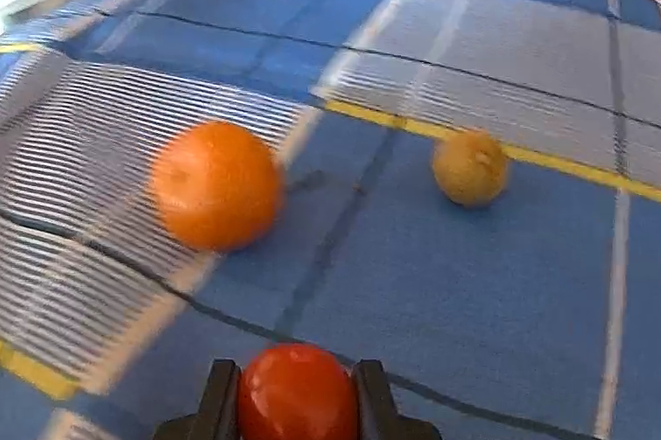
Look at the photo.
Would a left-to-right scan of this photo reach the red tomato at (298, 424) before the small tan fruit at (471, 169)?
Yes.
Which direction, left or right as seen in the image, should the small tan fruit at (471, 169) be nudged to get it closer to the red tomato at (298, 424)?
Left.
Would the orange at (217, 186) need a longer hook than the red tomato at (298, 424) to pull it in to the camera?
Yes.
